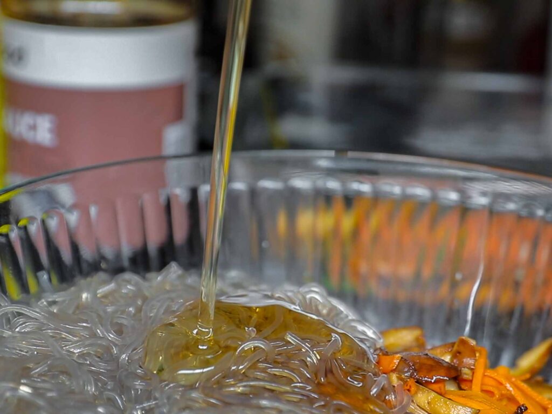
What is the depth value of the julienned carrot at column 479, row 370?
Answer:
38.4 cm.
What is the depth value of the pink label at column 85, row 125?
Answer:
49.9 cm.
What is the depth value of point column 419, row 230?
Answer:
43.8 cm.
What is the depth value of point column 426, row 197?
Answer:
44.0 cm.
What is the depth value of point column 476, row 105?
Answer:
65.7 cm.
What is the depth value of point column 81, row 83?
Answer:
49.8 cm.
